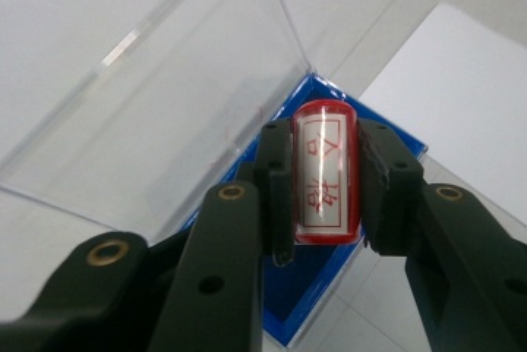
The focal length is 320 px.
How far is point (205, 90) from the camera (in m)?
0.213
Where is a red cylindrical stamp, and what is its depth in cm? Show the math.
Pixel: (325, 175)
Edges: (324, 100), (327, 243)
Apparent span = sqrt((327 - 324)^2 + (243 - 100)^2) = 143 px
Real span ≈ 4.7 cm
Distance = focal length * real span / apparent span = 320 * 4.7 / 143 = 10.5 cm
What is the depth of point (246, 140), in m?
0.203
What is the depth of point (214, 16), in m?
0.228
